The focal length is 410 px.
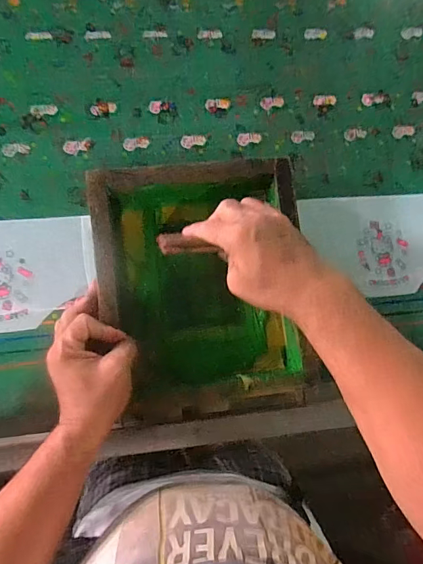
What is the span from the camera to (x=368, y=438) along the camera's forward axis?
366 mm

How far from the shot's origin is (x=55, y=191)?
0.527 m

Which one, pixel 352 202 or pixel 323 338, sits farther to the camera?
pixel 352 202

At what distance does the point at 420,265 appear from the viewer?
577mm

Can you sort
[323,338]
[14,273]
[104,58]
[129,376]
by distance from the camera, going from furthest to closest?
[104,58], [14,273], [129,376], [323,338]

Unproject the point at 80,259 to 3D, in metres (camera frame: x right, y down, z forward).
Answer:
(-0.165, -0.027, 0.512)

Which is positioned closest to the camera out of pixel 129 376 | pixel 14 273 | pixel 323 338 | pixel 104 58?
pixel 323 338

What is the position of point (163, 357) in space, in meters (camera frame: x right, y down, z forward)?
(-0.063, 0.098, 0.526)

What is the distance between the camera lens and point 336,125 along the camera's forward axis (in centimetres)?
59.5

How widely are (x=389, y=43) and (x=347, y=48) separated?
0.215ft

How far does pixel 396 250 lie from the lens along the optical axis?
57.4 centimetres

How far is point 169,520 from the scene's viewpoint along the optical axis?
14.11 inches

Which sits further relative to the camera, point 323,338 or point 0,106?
point 0,106

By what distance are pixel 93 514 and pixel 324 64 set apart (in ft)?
2.322

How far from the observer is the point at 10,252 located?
0.501 meters

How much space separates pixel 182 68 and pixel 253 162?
0.600ft

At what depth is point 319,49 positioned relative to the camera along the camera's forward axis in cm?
61.3

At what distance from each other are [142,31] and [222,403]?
0.514m

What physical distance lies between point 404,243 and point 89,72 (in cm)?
48.6

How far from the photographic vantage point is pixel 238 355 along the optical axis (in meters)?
0.527

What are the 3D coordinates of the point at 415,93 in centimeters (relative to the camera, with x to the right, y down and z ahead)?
(29.8, -27.5, 62.1)

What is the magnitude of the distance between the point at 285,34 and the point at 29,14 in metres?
0.353
